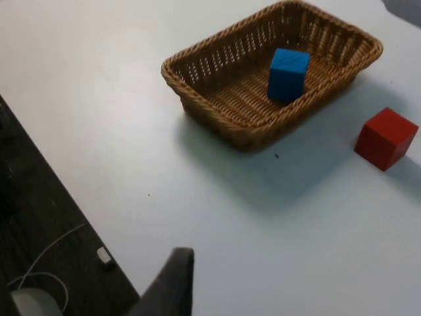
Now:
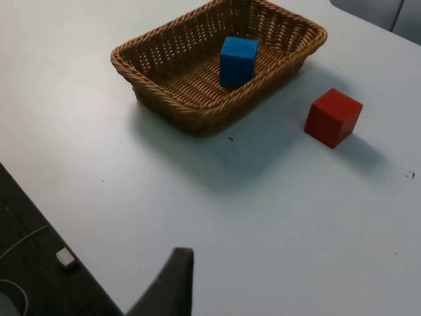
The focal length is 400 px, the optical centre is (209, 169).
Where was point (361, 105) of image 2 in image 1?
[416, 127]
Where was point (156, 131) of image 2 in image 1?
[201, 145]
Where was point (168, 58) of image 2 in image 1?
[216, 69]
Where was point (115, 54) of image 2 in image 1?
[165, 66]
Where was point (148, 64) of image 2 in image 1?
[196, 75]
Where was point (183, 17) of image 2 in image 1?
[233, 26]
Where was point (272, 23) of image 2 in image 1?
[324, 33]
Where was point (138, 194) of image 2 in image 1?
[182, 209]
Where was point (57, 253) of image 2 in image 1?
[97, 250]
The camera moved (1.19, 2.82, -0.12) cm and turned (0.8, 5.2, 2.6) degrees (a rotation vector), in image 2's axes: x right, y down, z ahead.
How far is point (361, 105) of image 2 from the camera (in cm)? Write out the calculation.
In image 1: (416, 127)
Lens distortion: small
Without the rotation = (416, 127) rotated by (-0.8, -5.2, -2.6) degrees = (370, 126)
Shift in y = 126 − 105 = 21 px
Pixels from centre = 126 − 169 = -43 px
Depth = (focal length × move down − pixels from centre × move ahead) / shift = (400 × 2.82 − (-43) × (-0.12)) / 21 = (1128 − 5.16) / 21 = 1122.84 / 21 = 53.5 cm
